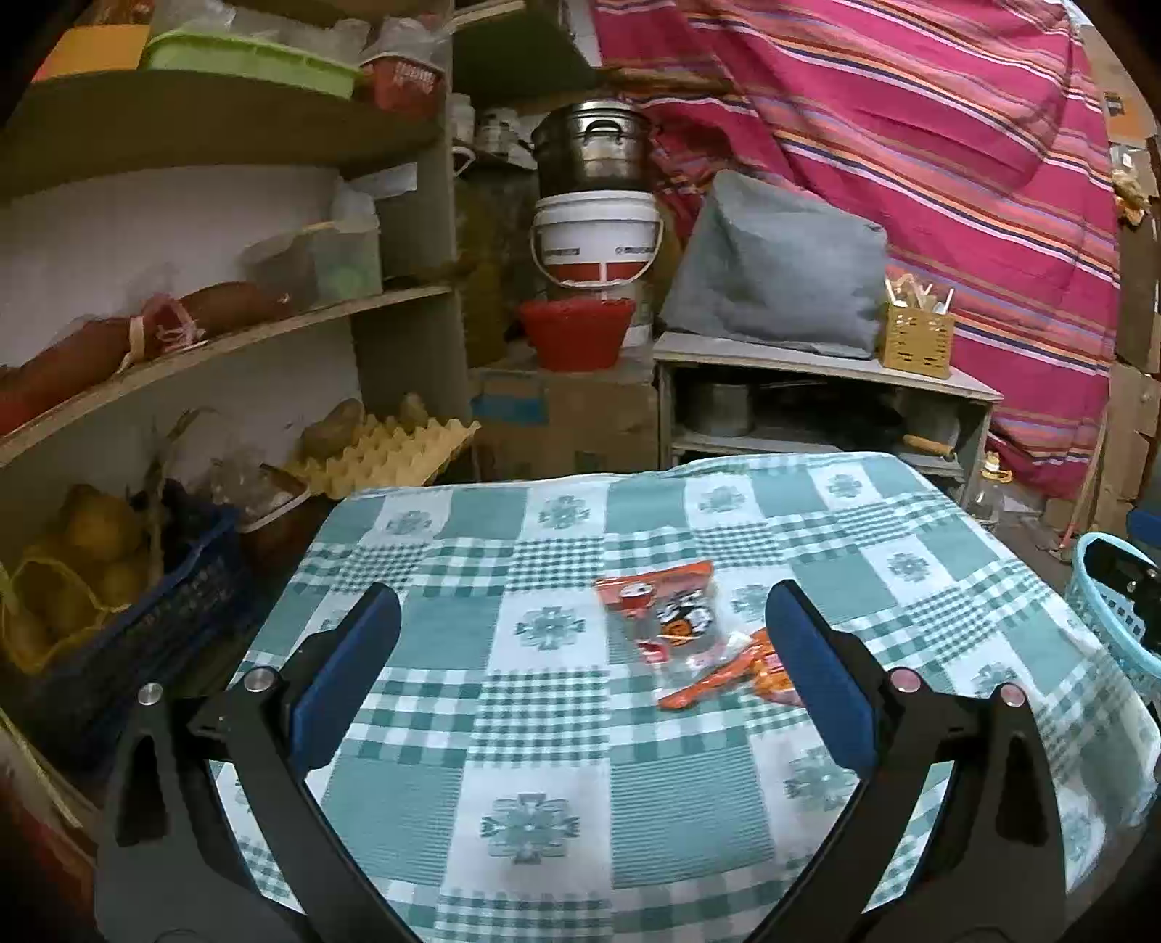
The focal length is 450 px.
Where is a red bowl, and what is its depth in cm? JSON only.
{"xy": [578, 335], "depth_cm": 79.8}
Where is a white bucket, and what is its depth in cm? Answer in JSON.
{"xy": [590, 237], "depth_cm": 89.5}
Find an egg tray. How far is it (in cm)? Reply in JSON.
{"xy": [389, 456], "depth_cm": 68.9}
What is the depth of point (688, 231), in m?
1.069
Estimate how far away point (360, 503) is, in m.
0.462
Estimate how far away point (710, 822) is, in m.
0.163
